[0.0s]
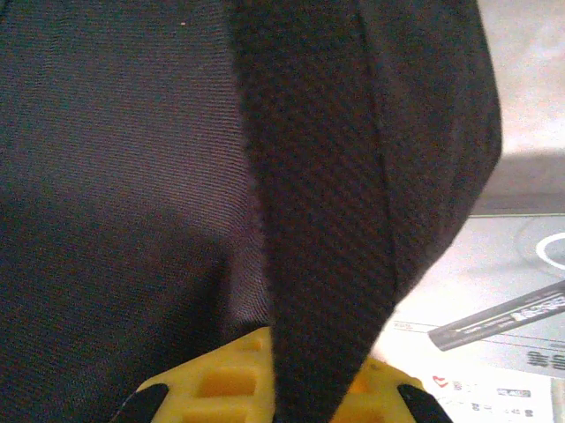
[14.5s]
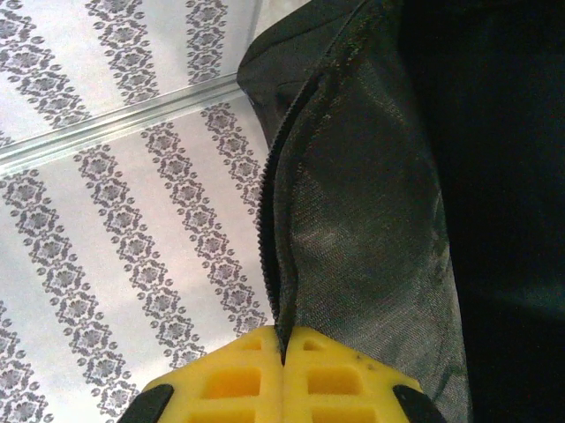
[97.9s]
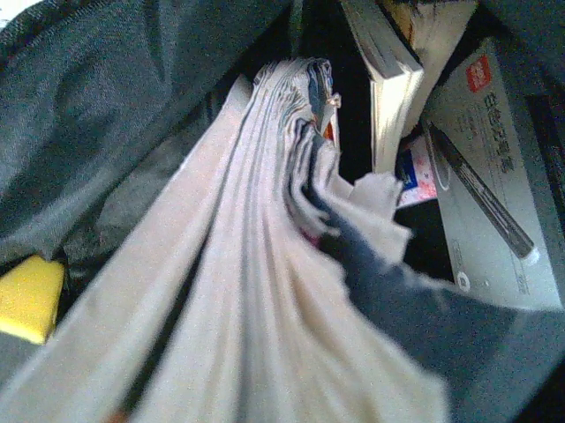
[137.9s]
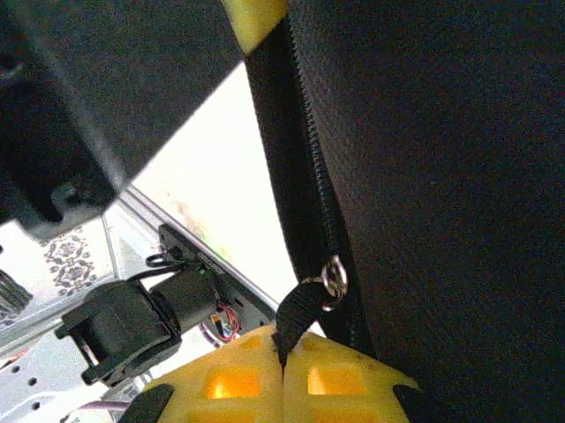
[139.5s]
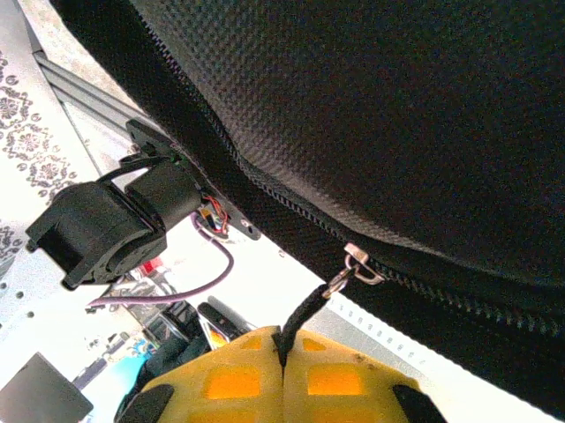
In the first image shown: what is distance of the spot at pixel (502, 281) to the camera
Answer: I'd estimate 16.6 cm.
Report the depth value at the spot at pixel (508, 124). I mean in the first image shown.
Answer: Roughly 17.6 cm.
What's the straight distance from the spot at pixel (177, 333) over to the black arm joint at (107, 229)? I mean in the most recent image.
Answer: I'd say 277.4 cm.
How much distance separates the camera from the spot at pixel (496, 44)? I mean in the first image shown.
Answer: Maybe 16.8 cm.
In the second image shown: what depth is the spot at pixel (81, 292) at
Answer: 63.6 cm or so.
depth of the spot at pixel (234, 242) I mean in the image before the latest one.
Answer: I'd estimate 35.0 cm.
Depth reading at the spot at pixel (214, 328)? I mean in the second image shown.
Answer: About 68.7 cm from the camera.
